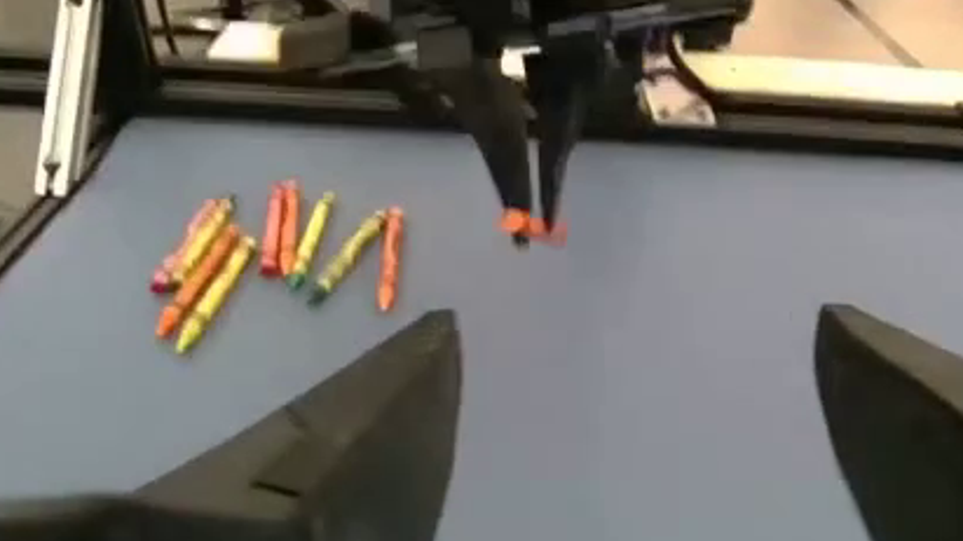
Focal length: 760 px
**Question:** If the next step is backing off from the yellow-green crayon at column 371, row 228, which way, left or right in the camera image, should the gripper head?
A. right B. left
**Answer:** A

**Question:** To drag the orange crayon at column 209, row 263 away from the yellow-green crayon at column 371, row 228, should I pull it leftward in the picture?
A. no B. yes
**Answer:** B

